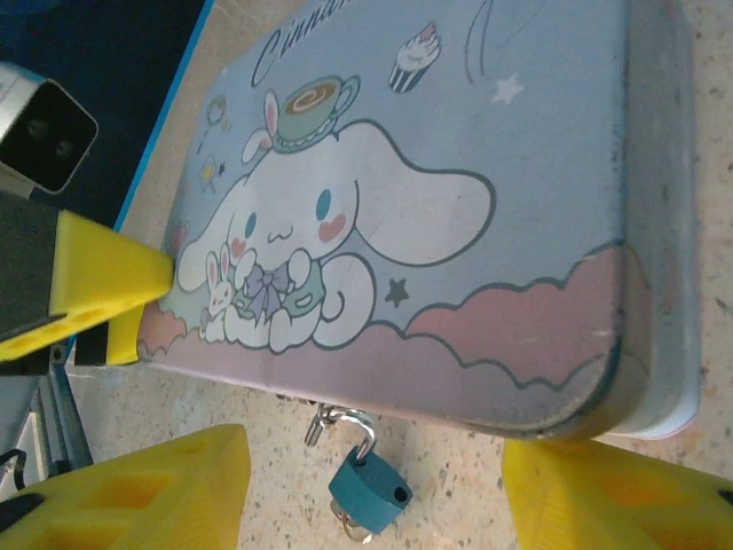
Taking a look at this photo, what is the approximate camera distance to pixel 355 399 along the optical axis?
0.08 m

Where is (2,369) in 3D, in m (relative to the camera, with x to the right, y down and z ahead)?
(-0.150, 0.037, 0.182)

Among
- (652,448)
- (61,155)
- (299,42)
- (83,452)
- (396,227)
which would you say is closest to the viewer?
(396,227)

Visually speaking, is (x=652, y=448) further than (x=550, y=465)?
Yes

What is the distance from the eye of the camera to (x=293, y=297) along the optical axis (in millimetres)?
108

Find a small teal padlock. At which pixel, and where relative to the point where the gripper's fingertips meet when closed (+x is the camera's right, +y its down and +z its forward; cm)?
(369, 489), offset (-0.1, 3.2, 4.9)

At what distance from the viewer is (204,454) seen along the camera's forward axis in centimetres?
7.7

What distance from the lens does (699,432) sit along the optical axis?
0.11 meters

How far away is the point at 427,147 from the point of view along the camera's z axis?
0.09m

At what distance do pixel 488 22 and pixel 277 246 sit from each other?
71 millimetres

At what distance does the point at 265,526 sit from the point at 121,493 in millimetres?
153

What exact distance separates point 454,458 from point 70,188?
0.60m

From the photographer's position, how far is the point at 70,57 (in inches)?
20.77

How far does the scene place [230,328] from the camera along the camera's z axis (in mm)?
125

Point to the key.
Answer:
(357, 531)

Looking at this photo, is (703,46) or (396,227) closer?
(396,227)

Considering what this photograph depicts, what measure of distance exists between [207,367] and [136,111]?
582 mm

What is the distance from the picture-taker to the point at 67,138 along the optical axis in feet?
0.69

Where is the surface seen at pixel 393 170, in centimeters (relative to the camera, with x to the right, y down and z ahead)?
(0.5, -2.3, 9.5)
